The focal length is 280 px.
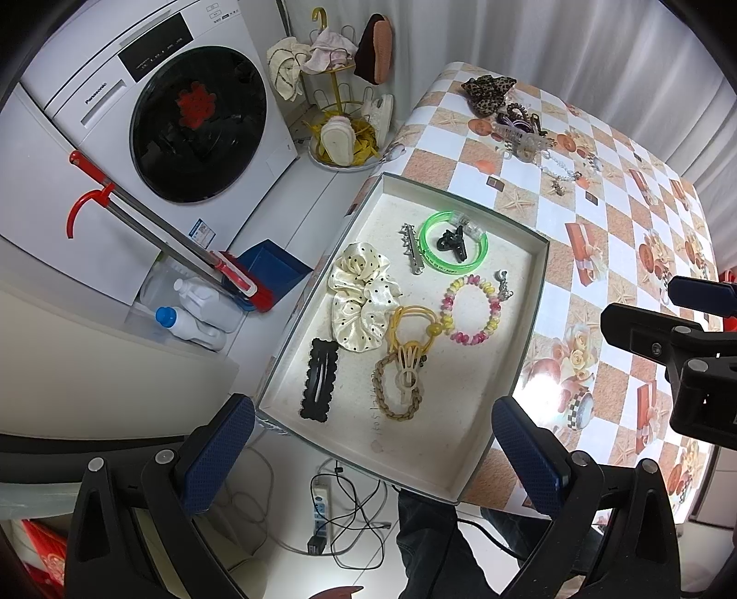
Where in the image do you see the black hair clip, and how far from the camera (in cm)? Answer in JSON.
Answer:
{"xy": [319, 385], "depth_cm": 27.0}

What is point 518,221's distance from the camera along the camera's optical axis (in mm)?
316

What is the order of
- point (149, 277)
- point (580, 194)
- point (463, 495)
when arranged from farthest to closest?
point (149, 277) > point (580, 194) > point (463, 495)

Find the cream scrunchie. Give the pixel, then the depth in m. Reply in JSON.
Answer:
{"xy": [362, 295], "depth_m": 0.268}

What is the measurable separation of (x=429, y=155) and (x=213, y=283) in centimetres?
67.4

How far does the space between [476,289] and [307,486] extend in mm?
779

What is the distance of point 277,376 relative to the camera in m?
0.263

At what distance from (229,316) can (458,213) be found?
0.780 metres

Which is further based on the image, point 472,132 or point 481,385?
point 472,132

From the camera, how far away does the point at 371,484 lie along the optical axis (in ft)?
2.416

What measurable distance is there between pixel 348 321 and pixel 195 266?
22.74 inches

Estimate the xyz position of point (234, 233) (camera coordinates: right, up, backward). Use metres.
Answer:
(-0.512, 0.303, -0.944)

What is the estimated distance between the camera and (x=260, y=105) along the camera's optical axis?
702 mm

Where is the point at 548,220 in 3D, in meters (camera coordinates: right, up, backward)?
(0.237, 0.126, -0.312)

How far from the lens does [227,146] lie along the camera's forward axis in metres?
0.690

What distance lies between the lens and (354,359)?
27.8cm

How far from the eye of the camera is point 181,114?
469 millimetres

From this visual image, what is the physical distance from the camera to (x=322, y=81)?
0.952m

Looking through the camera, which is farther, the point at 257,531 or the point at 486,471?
the point at 257,531
